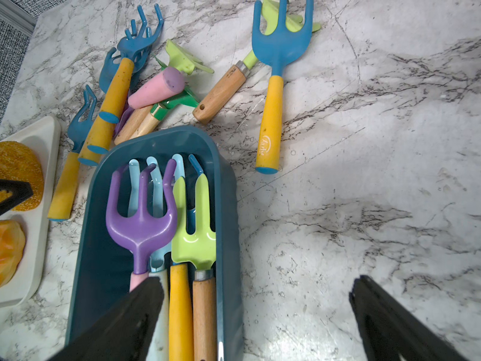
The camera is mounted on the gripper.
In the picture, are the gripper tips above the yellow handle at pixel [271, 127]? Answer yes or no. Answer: No.
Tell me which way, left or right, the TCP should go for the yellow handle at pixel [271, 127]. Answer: Right.
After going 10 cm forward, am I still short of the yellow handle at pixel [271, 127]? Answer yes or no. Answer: Yes.
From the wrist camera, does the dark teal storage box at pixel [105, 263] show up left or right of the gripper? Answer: Left.
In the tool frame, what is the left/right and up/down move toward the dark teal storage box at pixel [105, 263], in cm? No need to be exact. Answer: Left: 17 cm, down: 9 cm.
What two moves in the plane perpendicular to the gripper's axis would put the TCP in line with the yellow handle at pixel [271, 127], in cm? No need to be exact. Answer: Right: 1 cm, up: 3 cm.
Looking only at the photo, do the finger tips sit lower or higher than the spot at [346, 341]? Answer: Higher.
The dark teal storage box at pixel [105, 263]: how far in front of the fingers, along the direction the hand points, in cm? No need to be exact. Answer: 10 cm.
